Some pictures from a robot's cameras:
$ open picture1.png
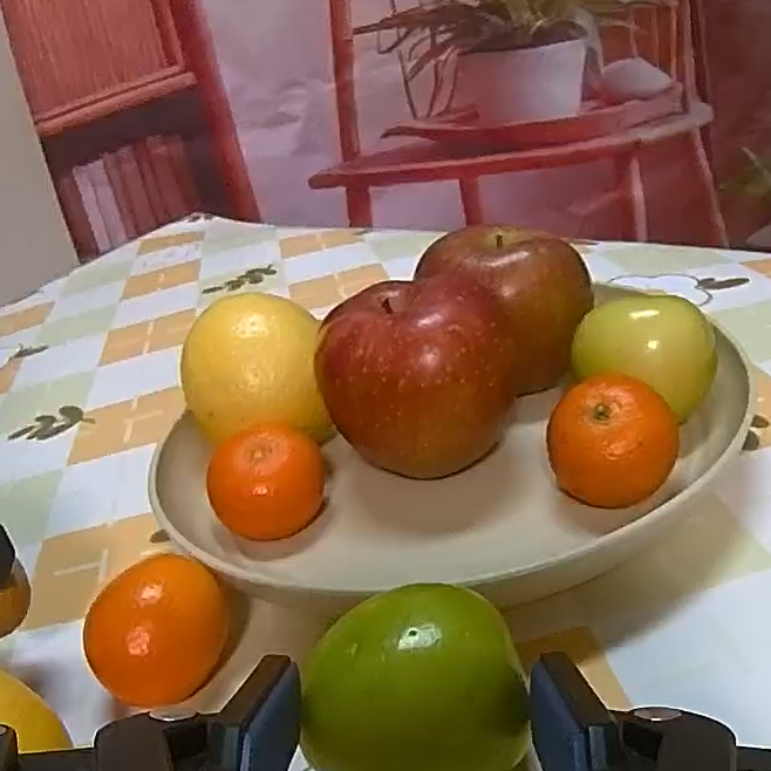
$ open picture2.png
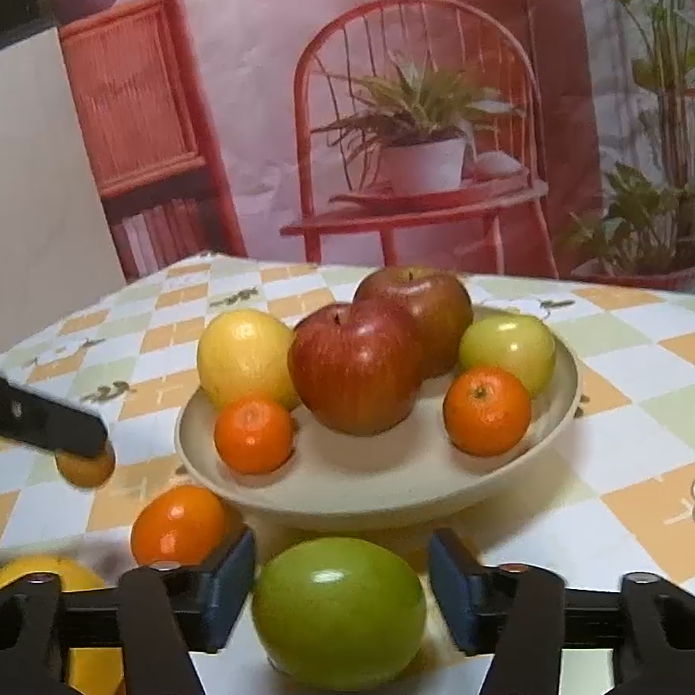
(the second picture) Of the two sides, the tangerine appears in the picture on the left.
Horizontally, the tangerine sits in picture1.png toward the right.
